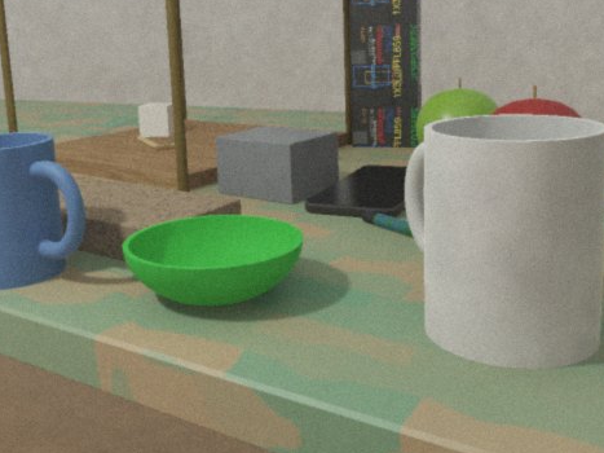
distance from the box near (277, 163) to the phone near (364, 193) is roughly 7.1 cm
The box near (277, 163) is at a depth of 59.2 cm.
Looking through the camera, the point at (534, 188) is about 30.5 cm away.
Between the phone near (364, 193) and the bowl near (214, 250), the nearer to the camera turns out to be the bowl.
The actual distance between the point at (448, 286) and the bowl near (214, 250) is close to 16.3 cm.
